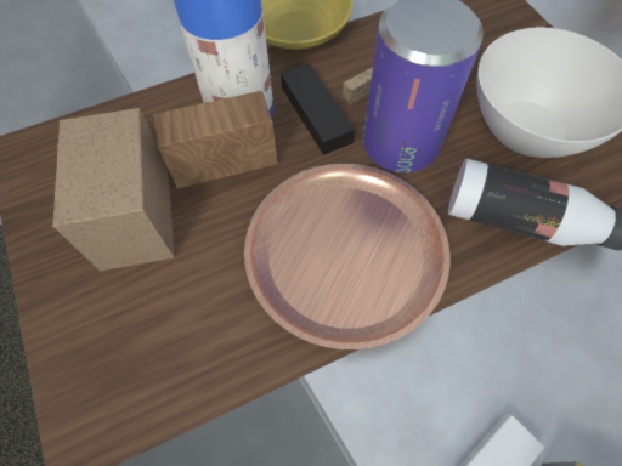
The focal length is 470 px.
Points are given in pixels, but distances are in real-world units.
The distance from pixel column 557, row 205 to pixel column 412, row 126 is 0.114 m.
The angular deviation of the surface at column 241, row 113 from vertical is 90°.
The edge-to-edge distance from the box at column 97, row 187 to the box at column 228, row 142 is 0.005 m.
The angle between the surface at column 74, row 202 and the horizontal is 0°.
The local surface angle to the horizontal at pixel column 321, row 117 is 0°.
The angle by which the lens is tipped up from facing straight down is 27°.
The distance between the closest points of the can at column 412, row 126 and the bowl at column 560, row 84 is 0.019 m.
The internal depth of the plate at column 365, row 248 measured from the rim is 0.010 m.
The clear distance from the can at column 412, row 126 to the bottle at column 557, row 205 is 0.023 m.
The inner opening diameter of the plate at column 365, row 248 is 0.142 m.
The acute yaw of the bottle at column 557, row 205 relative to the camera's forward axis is 70°.
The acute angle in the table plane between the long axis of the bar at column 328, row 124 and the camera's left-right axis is 64°.
